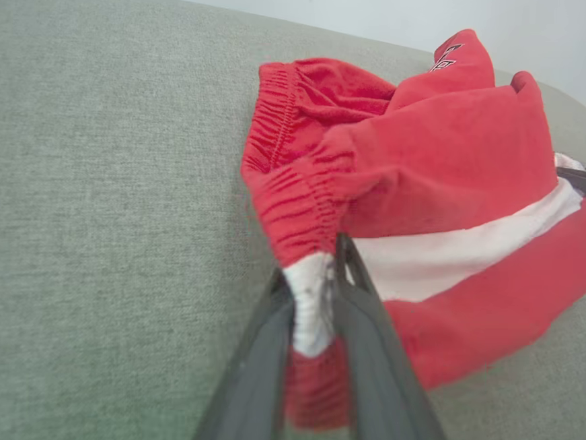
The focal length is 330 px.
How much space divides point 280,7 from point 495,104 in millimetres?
443

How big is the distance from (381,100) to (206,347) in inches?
7.19

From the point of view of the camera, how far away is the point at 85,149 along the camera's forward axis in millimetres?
155

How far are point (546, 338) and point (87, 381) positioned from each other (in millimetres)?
208

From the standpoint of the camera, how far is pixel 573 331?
0.168 meters

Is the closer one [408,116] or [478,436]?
[478,436]

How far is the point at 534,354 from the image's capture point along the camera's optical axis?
151mm

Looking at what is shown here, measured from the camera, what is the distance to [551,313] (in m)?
0.171

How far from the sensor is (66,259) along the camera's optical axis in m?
0.122

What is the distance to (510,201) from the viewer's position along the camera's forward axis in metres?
0.197

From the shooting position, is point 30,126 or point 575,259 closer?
point 30,126

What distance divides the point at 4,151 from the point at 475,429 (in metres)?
0.230

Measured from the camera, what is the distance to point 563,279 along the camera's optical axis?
18.8cm

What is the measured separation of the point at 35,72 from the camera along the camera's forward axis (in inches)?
7.15

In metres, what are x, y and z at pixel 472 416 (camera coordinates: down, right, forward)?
(0.081, 0.073, 0.124)

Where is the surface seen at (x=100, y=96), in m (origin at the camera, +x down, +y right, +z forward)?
(-0.066, -0.103, 0.181)

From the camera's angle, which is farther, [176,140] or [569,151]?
[569,151]
